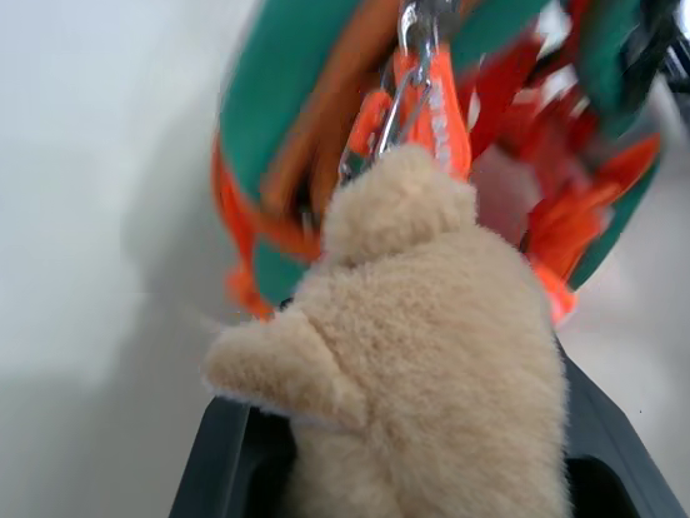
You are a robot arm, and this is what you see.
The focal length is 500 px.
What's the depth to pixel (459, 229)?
69 millimeters

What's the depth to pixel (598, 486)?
59 millimeters

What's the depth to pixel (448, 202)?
69 millimeters

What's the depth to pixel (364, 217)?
67 millimeters

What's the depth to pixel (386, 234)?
66 millimeters

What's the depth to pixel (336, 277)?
66 millimeters

